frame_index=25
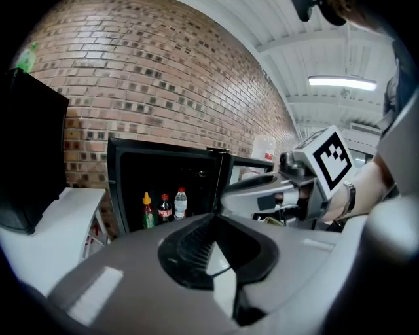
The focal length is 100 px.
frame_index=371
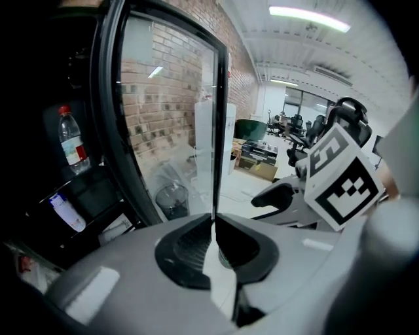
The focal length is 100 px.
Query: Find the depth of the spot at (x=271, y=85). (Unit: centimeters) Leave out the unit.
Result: 329.4
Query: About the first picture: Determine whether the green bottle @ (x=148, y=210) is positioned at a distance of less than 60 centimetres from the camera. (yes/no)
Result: yes
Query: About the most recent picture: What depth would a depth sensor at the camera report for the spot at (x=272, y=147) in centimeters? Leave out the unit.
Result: 122.3
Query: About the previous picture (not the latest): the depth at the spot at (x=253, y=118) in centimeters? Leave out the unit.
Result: 111.9
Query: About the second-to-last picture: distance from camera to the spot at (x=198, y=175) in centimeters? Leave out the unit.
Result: 42.2
